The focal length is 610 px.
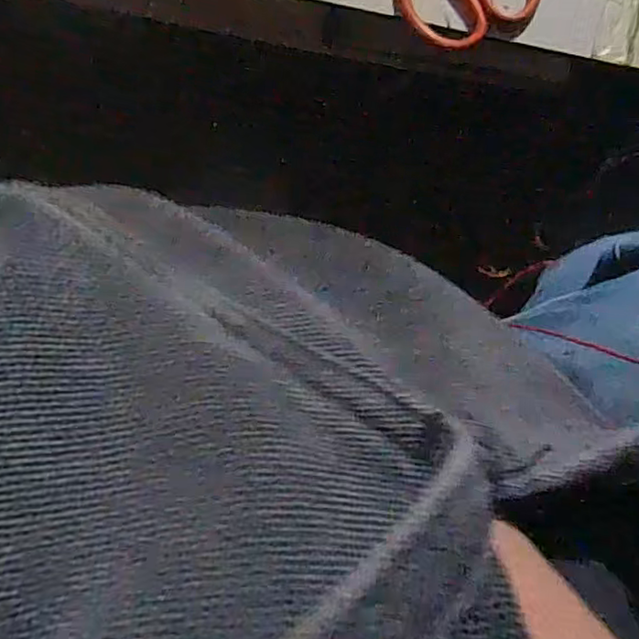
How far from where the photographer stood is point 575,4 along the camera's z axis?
0.412m

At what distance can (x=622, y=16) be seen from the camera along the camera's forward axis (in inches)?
15.96

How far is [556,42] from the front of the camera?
1.379ft

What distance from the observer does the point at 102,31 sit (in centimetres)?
49.5

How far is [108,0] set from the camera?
1.602 feet

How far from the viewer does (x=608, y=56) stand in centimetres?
41.1
